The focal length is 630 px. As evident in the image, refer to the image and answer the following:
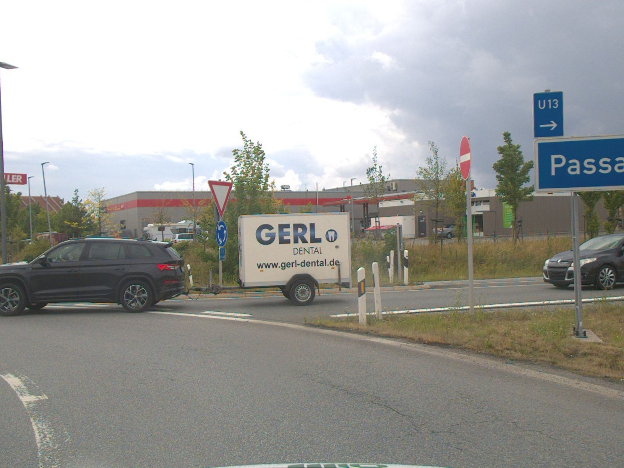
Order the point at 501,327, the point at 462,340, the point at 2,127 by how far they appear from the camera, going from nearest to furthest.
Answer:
the point at 462,340 < the point at 501,327 < the point at 2,127

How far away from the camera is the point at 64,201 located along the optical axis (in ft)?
239

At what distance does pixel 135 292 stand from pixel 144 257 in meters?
0.78

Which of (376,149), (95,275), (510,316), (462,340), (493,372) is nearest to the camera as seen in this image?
(493,372)

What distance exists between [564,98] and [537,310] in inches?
164

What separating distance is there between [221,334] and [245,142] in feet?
78.8

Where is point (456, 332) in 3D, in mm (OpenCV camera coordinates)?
(2166, 1402, 9462)

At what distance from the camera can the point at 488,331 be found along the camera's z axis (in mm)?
9654

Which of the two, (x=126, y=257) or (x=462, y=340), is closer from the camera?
(x=462, y=340)

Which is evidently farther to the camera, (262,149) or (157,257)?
(262,149)

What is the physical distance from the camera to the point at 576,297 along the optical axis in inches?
545

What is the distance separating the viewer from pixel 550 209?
6609 cm

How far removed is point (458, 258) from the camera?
102ft

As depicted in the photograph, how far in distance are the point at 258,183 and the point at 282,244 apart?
61.1 ft

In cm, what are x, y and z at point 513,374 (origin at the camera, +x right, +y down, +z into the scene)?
(221, 146, 691)

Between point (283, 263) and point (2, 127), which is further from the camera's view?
point (2, 127)

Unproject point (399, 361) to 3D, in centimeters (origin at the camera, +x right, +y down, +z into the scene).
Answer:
(107, 148, 767)

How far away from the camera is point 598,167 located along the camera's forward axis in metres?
9.06

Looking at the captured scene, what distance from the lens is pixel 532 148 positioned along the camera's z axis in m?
9.57

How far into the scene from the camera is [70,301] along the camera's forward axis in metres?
14.2

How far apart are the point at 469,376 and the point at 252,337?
412cm

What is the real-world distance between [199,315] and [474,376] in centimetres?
757

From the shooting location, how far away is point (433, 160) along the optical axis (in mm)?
36169
